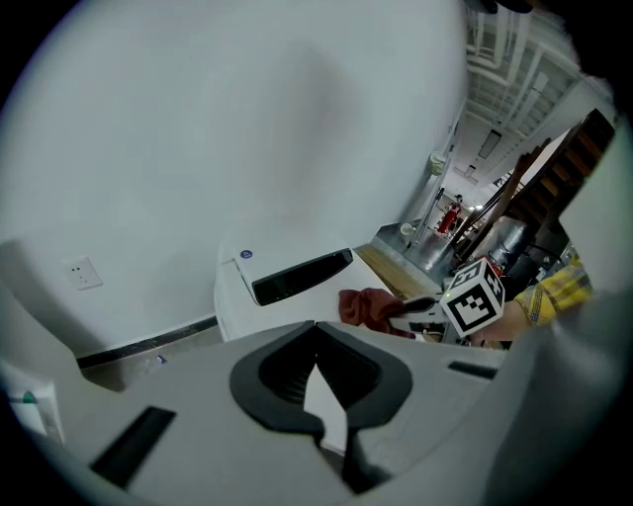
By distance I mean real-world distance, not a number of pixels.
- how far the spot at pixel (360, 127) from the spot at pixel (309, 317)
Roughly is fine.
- approx. 0.59m
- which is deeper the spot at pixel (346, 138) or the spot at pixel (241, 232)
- the spot at pixel (346, 138)
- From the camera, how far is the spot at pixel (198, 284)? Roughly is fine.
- approx. 0.38m
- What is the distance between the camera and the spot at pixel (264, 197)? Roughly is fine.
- approx. 0.37m
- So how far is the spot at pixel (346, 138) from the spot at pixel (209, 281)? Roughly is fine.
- approx. 0.64m
